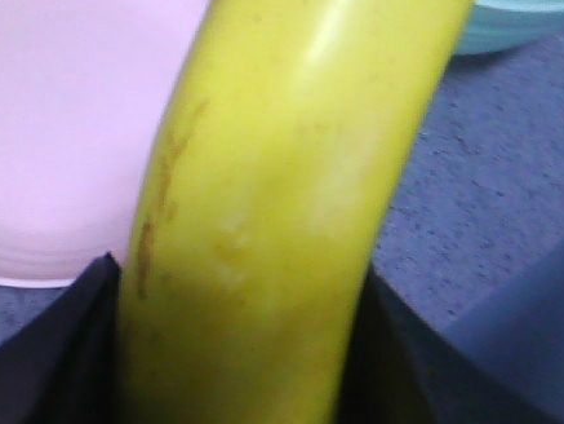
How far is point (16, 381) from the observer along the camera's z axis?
74mm

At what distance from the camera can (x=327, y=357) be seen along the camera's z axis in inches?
3.81

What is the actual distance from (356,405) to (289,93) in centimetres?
5.1

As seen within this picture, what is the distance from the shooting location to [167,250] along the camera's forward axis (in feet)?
0.293

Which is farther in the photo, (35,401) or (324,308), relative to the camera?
(324,308)

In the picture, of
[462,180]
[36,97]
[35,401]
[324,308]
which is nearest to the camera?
[35,401]

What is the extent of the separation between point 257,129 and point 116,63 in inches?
10.30

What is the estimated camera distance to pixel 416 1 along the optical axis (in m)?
0.088

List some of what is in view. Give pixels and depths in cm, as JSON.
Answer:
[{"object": "banana", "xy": [294, 184], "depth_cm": 8.6}]

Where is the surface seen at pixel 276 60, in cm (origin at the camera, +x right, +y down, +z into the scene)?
(-0.1, -2.1, 8.5)

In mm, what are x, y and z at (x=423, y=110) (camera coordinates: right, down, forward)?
(22, -15, 97)

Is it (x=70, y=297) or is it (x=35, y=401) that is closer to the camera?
(x=35, y=401)

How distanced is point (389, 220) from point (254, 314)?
247mm

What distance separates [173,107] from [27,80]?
0.252 m

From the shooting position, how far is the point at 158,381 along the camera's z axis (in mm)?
93

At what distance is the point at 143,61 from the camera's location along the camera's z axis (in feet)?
1.072

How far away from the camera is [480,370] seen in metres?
0.087

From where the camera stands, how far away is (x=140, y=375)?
95mm
